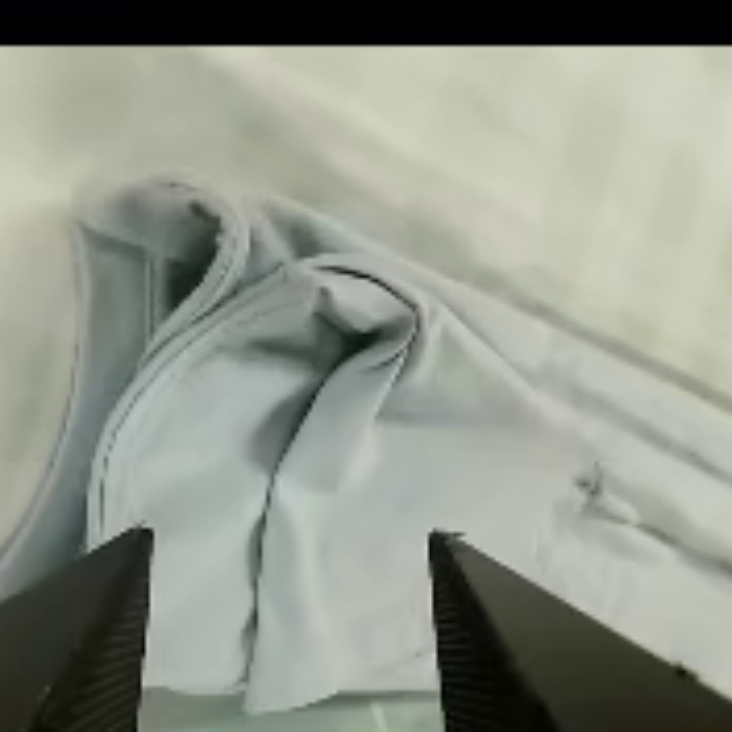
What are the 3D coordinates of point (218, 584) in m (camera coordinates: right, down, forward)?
(-0.049, 0.072, 0.326)

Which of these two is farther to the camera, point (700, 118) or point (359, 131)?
point (700, 118)

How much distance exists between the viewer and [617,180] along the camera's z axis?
450 millimetres

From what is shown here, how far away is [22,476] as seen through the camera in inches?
10.98

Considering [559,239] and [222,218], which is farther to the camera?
[559,239]

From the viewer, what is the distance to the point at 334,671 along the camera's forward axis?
0.364m

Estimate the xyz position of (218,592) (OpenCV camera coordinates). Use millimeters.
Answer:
(-49, 75, 327)

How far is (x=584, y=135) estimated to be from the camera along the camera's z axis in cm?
42.6

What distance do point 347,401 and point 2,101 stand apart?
14.9cm

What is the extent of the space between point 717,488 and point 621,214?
19.2 centimetres

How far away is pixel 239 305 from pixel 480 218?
12.5 centimetres

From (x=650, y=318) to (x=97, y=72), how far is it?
0.312m

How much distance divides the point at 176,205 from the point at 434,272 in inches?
4.66

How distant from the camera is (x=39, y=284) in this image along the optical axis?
270 millimetres

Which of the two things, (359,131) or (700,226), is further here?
(700,226)

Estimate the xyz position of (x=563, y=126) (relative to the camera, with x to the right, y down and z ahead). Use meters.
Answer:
(0.080, -0.097, 0.415)

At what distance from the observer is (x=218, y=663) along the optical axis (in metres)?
0.327

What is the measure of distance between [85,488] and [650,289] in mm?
303

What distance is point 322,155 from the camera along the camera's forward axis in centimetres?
33.3

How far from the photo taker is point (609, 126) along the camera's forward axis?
436 mm

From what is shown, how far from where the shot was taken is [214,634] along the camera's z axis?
12.82 inches
